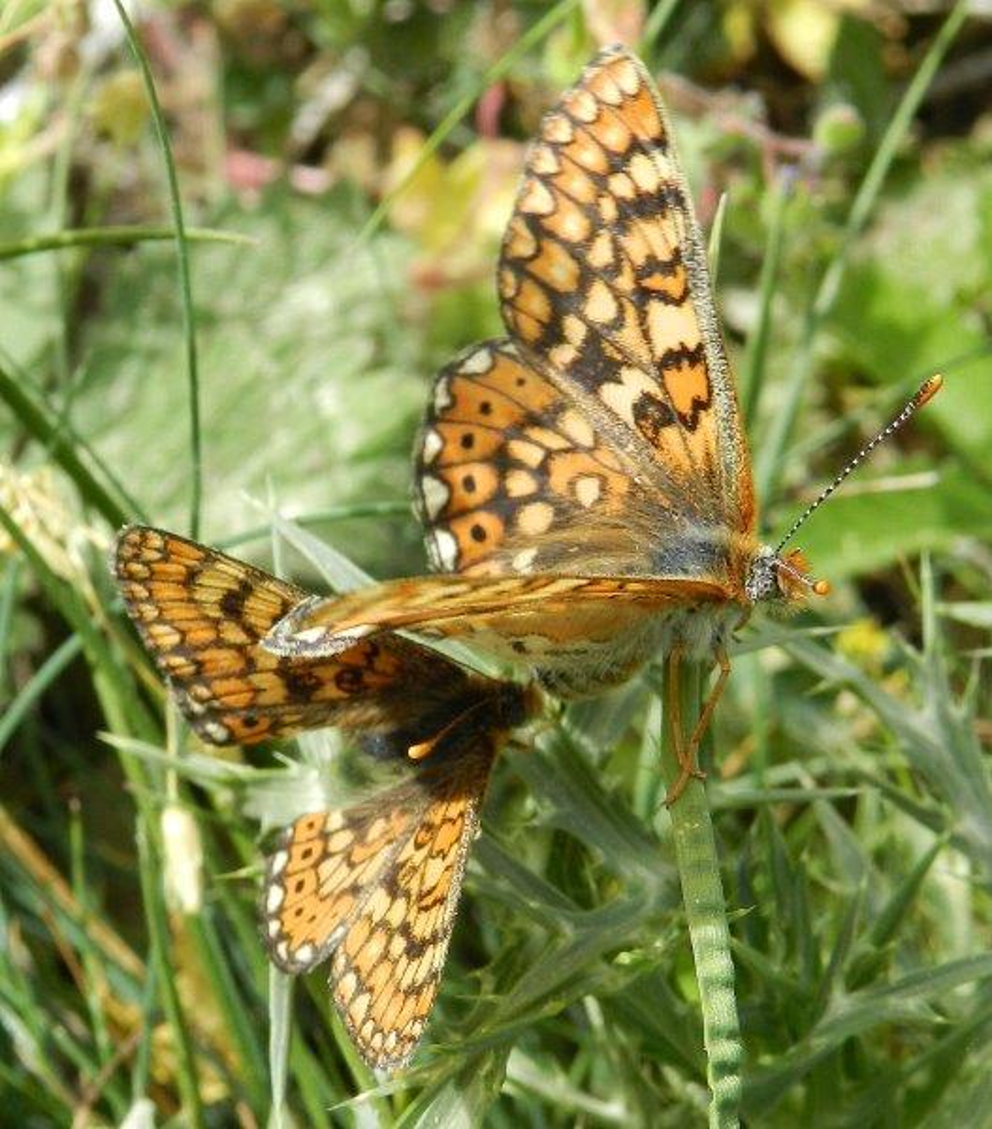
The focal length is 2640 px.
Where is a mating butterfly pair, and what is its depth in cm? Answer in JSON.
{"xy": [522, 552], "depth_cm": 12.4}
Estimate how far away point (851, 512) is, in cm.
16.0
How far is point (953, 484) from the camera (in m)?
0.162
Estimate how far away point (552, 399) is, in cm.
12.8
